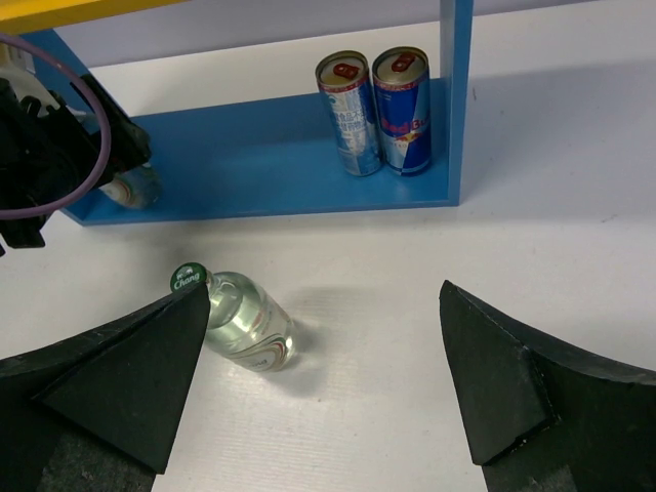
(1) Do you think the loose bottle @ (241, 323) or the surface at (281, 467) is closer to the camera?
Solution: the loose bottle @ (241, 323)
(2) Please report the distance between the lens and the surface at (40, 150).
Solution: approximately 0.331 m
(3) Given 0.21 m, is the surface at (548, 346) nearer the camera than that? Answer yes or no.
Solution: yes
